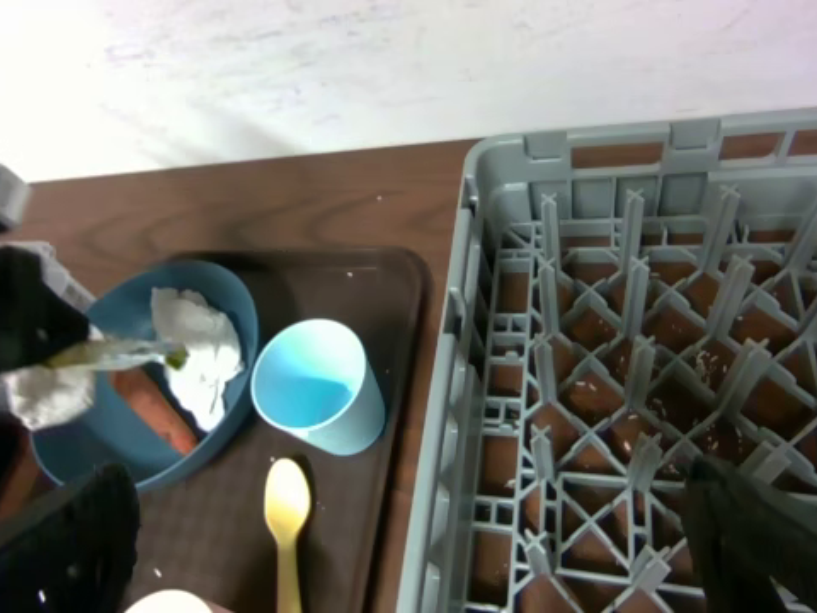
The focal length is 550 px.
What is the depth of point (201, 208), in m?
0.601
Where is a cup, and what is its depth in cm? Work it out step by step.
Position in the image: (319, 399)
Endpoints: (261, 353), (384, 411)
Span in pixels = sqrt((384 - 261)^2 + (411 - 353)^2) = 136 px
True span: about 9.2 cm
Distance = focal length * true span / span in pixels = 550 * 9.2 / 136 = 37.2 cm
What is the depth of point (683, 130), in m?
0.358
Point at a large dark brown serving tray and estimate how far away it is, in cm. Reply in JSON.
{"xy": [353, 286], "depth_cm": 48.4}
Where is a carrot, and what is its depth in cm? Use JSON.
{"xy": [133, 383], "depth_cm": 46.0}
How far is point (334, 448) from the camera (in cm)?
37.7
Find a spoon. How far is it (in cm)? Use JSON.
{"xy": [288, 486], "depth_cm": 39.0}
